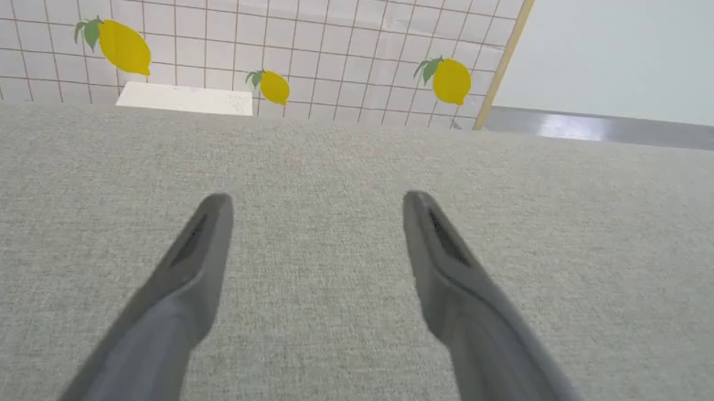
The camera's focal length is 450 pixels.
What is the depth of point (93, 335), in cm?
15.8
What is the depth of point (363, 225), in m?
0.225
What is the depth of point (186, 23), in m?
0.747
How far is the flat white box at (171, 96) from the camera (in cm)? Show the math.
Actual size ≈ 22.3 cm
Opposite edges: (121, 92), (253, 104)
Apparent size = √((253 - 121)² + (104 - 92)²) = 133 px
Distance from the camera = focal length · actual size / apparent size = 450 · 22.3 / 133 = 75.5 cm
